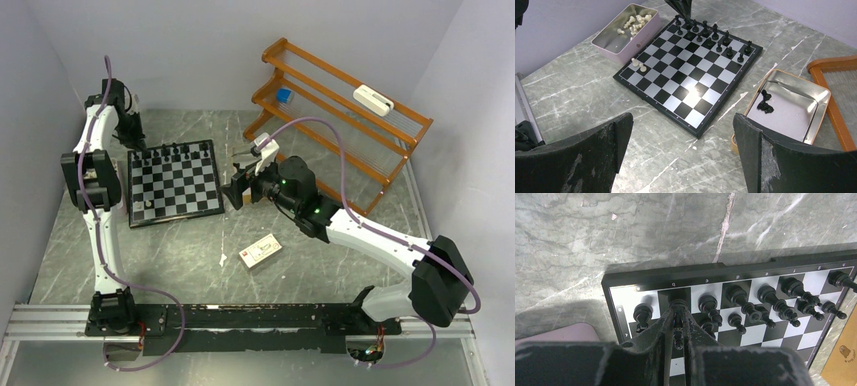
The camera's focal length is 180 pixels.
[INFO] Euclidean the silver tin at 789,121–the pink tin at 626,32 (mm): 524
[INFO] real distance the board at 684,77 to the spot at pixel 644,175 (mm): 235
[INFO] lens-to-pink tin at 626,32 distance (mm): 561
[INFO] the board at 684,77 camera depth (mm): 429
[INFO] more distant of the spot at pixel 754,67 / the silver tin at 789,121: spot at pixel 754,67
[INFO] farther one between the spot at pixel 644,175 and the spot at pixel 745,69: spot at pixel 745,69
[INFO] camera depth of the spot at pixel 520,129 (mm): 429
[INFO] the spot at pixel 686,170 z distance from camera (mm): 341
